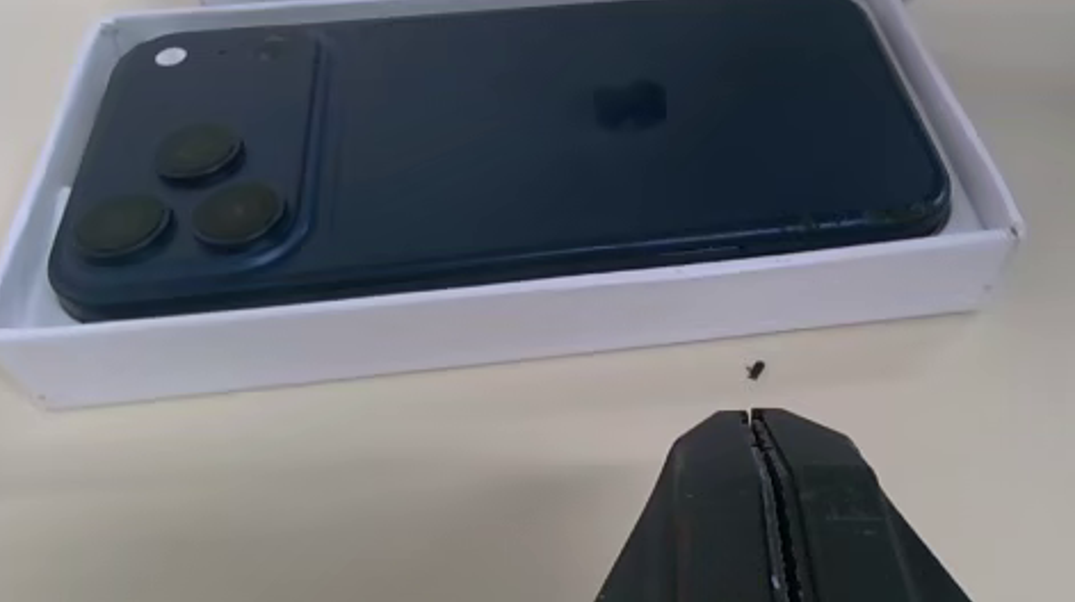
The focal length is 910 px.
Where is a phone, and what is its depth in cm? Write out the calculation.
Pixel: (338, 160)
Edges: (74, 183), (912, 102)
Apparent size = √((912 − 74)² + (183 − 102)²) = 842 px
True size ≈ 16.0 cm
Depth = focal length × true size ÷ apparent size = 910 × 16.0 ÷ 842 = 17.3 cm
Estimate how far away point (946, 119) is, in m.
0.182
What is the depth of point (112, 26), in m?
0.192
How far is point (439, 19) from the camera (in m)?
0.196
